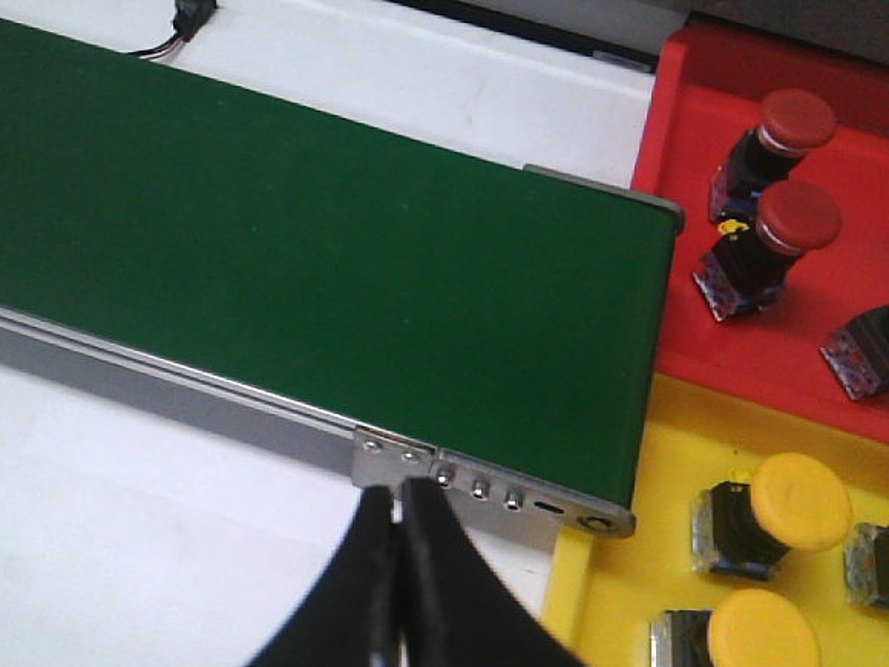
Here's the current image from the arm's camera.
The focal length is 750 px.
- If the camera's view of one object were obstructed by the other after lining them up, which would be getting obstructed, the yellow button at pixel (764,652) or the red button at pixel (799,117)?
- The red button.
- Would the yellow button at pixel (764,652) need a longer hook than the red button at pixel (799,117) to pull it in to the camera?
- No.
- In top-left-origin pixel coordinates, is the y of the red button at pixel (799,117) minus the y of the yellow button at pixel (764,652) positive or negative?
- Negative.
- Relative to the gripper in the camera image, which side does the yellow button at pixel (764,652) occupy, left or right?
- Right.
